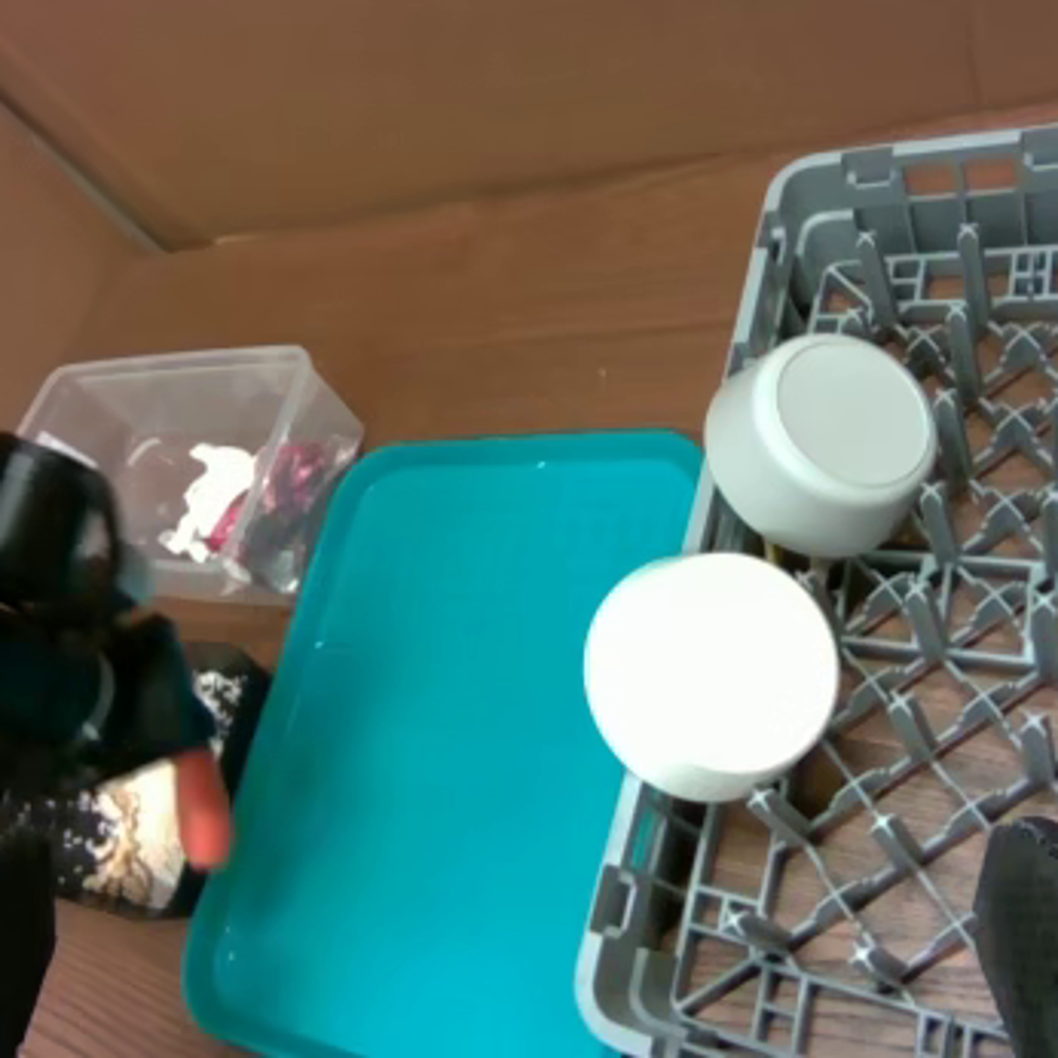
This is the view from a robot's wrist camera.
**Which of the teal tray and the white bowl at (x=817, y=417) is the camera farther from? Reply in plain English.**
I'd go with the teal tray.

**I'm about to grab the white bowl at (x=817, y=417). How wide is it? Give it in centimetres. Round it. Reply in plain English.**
11 cm, roughly.

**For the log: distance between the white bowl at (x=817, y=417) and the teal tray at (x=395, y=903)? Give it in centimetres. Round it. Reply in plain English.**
I'd say 37 cm.

